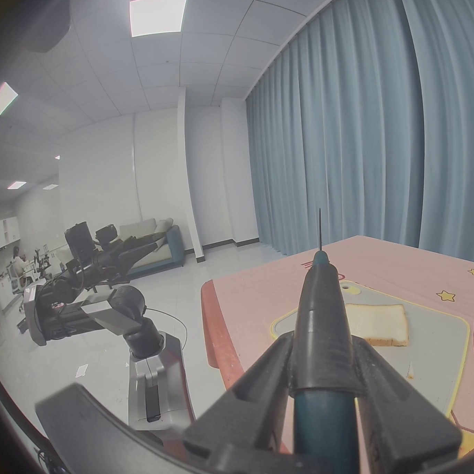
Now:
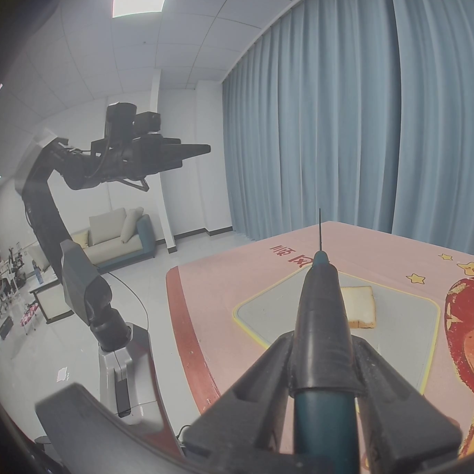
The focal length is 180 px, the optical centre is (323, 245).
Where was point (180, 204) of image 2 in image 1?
[209, 215]
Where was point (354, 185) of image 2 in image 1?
[380, 197]
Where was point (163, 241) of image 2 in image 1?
[192, 251]
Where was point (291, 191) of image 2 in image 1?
[317, 204]
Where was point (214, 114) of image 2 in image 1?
[240, 130]
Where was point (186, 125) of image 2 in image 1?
[213, 141]
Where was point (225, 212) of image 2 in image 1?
[252, 224]
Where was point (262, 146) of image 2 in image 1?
[287, 161]
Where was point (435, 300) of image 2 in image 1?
[465, 318]
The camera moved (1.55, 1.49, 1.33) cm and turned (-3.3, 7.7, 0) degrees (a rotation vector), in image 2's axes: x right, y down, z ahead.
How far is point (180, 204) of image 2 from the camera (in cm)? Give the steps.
Same point in image 1: (209, 215)
Lens distortion: too large to triangulate
Depth ~ 261.7 cm
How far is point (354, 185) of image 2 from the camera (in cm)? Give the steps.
Same point in image 1: (380, 197)
Lens distortion: small
With the camera's turn undone = (380, 197) rotated by (3.3, -7.7, 0) degrees = (355, 187)
Shift in y = 187 - 185 = 2 px, too small to triangulate
Depth ~ 117.9 cm
